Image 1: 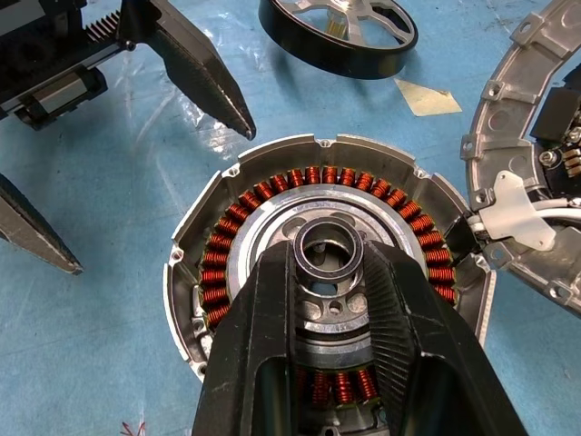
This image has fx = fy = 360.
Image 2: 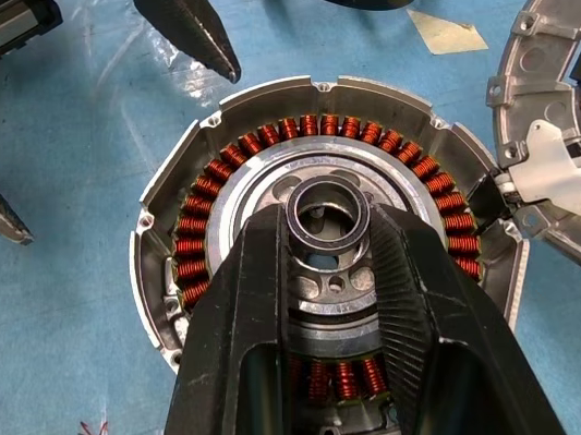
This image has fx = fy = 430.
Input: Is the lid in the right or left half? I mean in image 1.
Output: right
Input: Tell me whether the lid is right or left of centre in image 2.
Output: right
